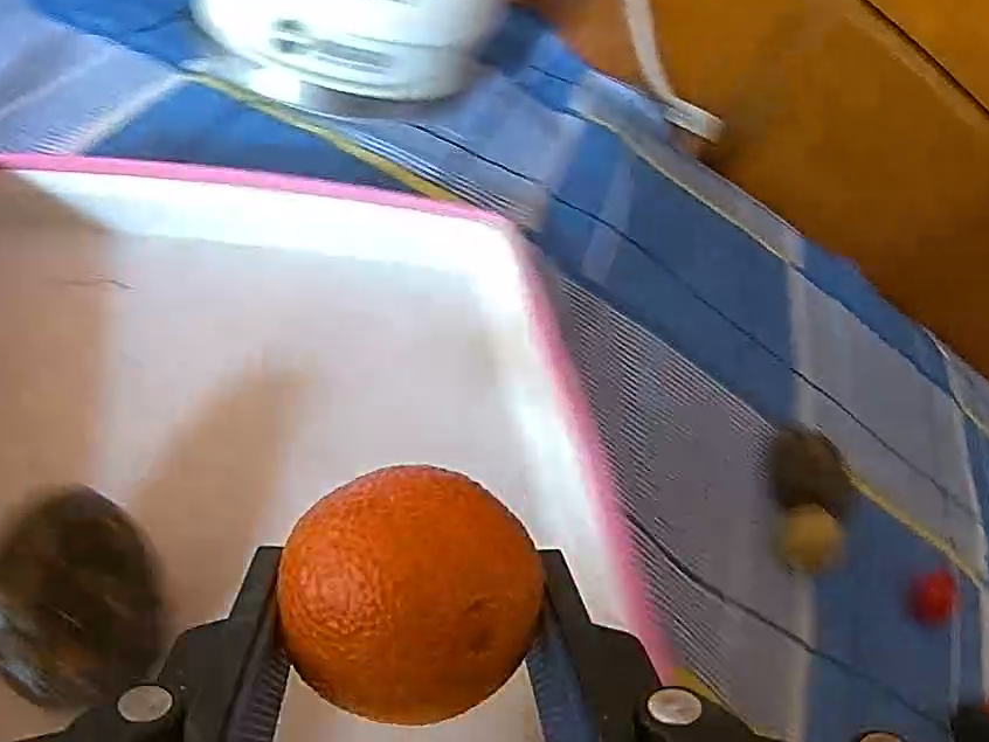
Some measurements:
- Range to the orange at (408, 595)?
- The orange at (408, 595) sits about 8.8 cm away.
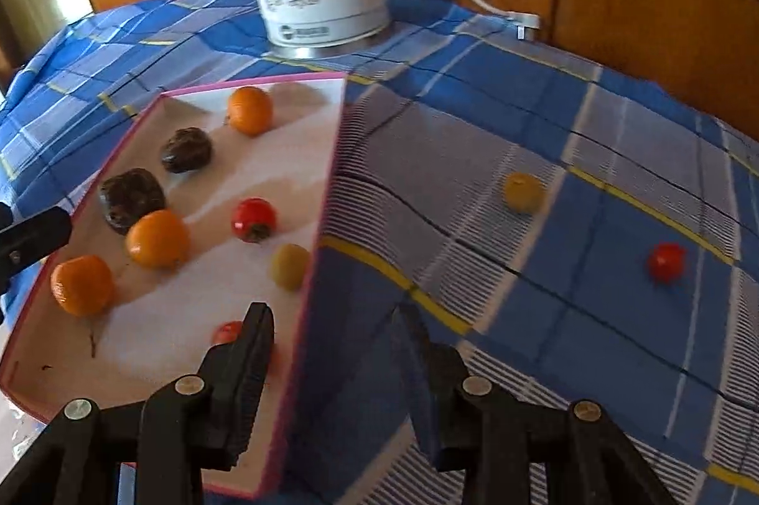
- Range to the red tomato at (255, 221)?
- The red tomato at (255, 221) sits about 21.4 cm away.
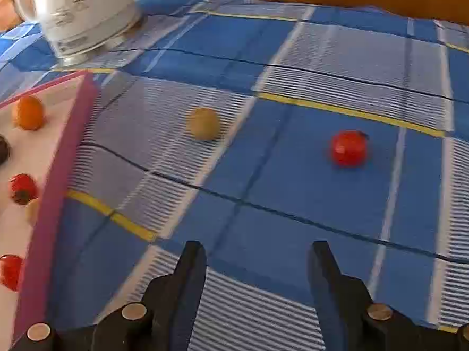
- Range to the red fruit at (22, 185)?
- The red fruit at (22, 185) sits about 21.7 cm away.
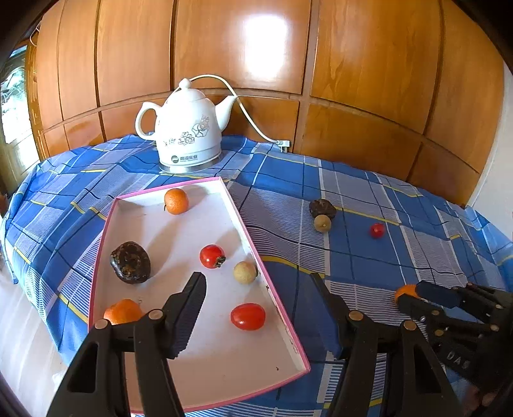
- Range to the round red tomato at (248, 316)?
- The round red tomato at (248, 316) sits about 15.8 cm away.
